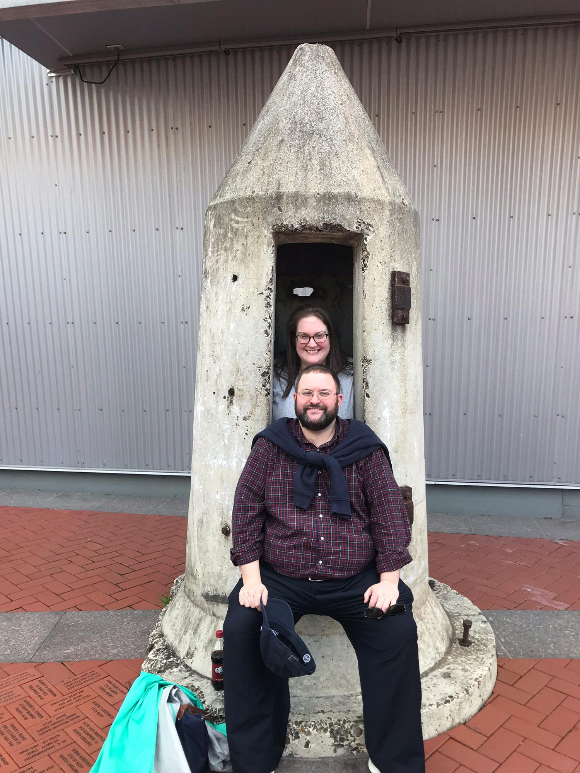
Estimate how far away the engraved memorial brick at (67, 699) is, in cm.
281.2
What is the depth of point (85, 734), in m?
2.57
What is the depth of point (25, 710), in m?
2.74
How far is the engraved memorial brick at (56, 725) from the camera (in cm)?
265.0
